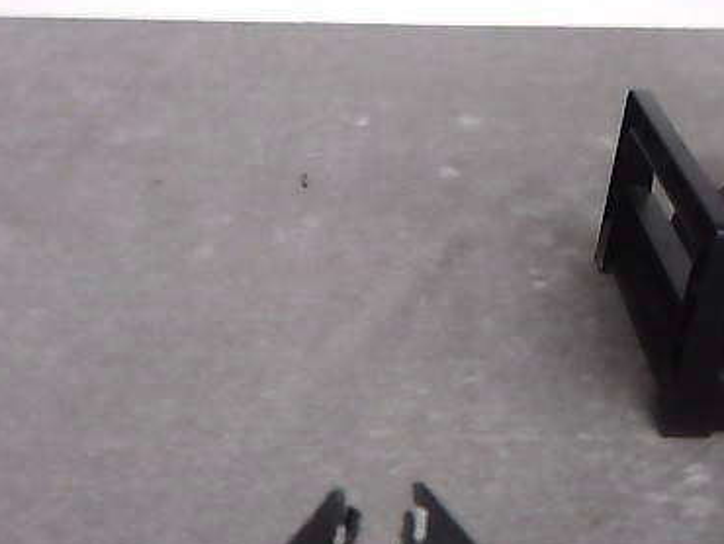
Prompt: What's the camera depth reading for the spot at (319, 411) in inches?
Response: around 12.3 inches

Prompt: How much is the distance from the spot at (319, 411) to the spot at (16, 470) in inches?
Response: around 4.0 inches

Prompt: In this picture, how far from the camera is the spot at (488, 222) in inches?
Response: around 17.1 inches

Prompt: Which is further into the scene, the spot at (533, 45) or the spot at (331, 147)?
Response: the spot at (533, 45)

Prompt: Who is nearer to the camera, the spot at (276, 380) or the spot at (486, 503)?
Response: the spot at (486, 503)

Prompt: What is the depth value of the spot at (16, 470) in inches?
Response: around 11.3 inches

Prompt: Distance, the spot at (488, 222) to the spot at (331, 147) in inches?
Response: around 4.6 inches

